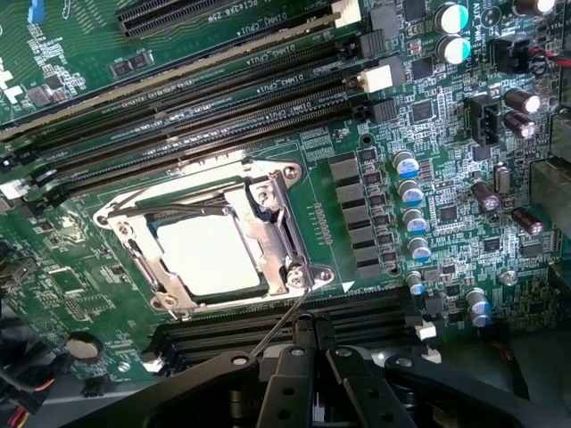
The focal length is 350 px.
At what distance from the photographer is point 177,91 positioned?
0.13m

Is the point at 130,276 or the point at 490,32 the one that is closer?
the point at 490,32

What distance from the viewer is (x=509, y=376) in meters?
0.17

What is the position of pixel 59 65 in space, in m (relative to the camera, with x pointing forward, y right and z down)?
(0.133, -0.086, -0.058)

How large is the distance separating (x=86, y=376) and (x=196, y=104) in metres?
0.21

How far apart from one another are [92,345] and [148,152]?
14.0 cm

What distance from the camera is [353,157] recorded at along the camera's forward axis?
5.26 inches

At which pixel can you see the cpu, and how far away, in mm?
(210, 258), 164 mm

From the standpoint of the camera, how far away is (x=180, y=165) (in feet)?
0.48

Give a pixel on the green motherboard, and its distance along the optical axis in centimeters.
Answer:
(445, 214), 14.8 centimeters

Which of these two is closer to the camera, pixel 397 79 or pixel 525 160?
pixel 397 79

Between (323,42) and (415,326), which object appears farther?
(415,326)

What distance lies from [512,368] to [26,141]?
0.24 m

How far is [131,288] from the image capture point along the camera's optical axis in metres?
0.19

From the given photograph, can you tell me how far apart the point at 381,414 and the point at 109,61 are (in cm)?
14.3

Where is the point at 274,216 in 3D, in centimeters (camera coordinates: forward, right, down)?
(15.3, -0.5, -0.1)

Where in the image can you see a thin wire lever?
(277,328)

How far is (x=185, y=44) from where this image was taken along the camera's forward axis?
12.4 centimetres

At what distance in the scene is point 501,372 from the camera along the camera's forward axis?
0.555ft

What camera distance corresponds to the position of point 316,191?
0.15 meters
